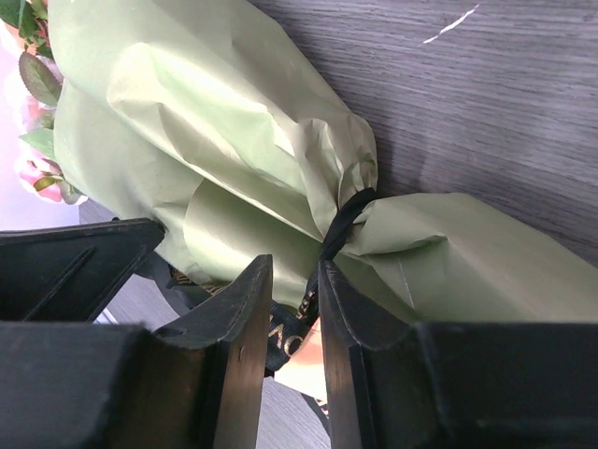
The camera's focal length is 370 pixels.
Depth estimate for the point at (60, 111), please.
9.7 inches
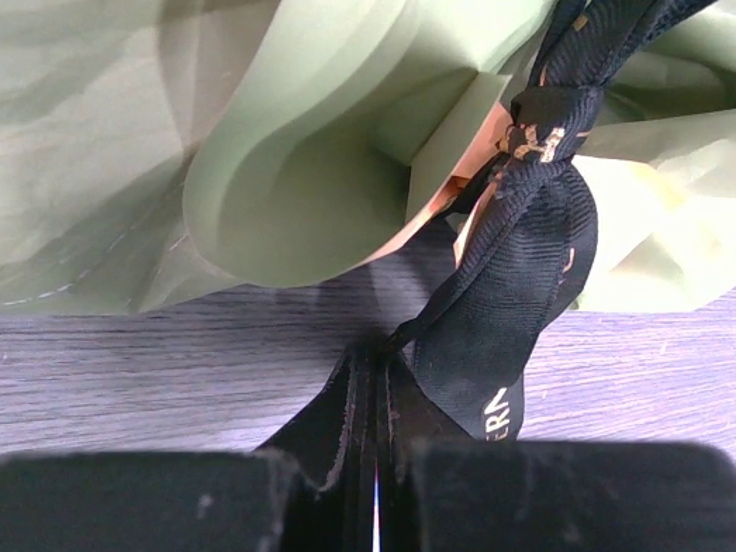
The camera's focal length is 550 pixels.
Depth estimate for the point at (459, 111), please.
4.2 inches
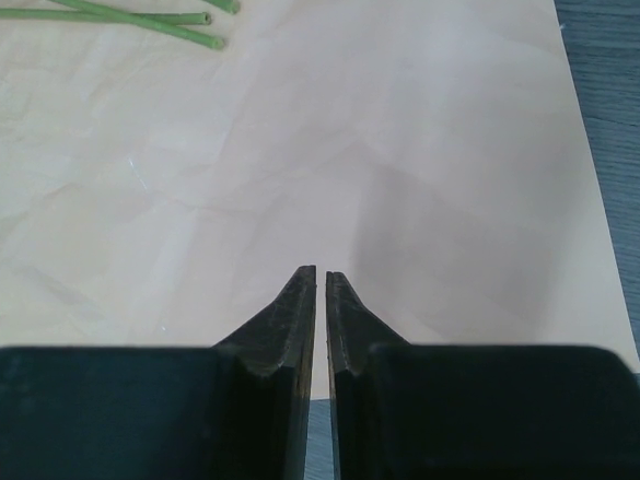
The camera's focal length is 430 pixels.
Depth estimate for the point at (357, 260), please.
8.5 inches
